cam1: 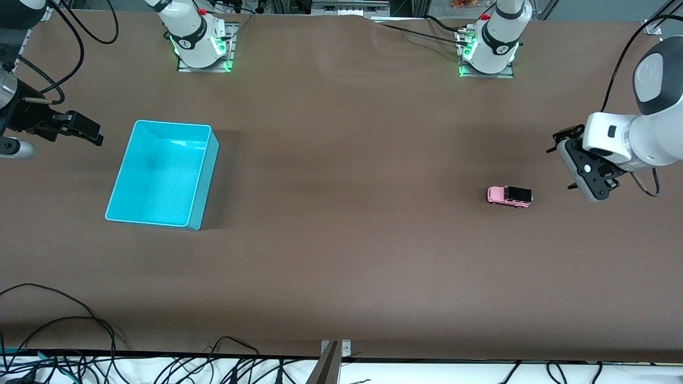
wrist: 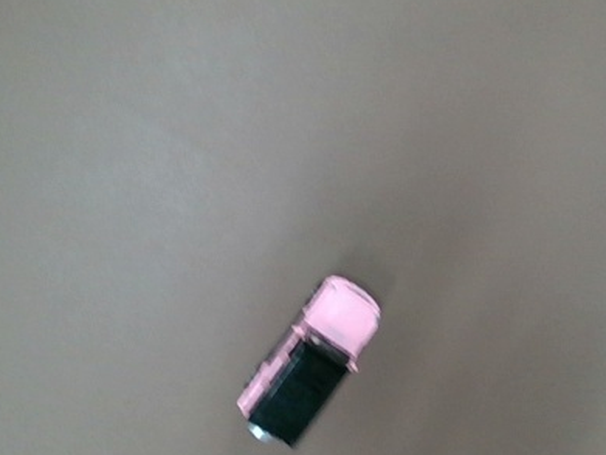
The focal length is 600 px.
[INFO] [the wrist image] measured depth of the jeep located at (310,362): 422 mm
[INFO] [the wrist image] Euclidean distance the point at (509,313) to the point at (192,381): 258 mm
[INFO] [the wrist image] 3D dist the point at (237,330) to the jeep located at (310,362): 70 mm
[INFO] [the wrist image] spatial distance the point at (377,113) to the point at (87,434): 326 mm
